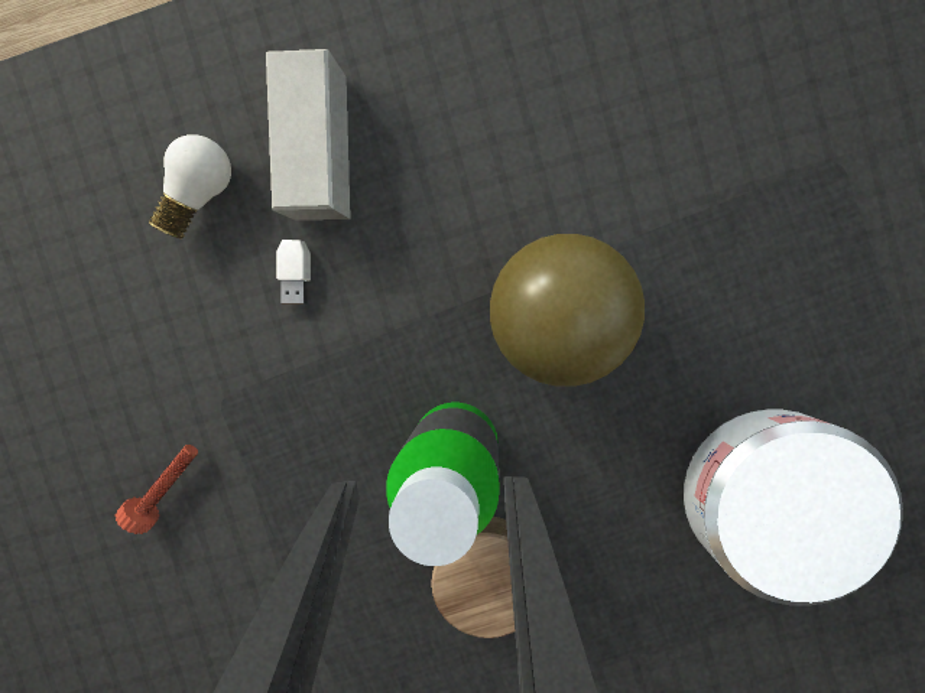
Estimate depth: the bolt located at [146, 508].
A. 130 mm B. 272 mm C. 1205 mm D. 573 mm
B
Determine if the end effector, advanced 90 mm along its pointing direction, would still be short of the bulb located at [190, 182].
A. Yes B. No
A
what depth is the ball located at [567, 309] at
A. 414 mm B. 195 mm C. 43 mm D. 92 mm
B
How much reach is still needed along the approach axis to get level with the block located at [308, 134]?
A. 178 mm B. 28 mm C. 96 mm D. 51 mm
A
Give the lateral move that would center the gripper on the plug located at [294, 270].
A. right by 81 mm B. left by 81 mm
B
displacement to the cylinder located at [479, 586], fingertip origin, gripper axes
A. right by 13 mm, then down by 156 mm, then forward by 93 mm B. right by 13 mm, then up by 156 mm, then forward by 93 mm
A
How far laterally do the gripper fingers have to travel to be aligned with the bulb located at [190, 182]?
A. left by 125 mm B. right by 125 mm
A
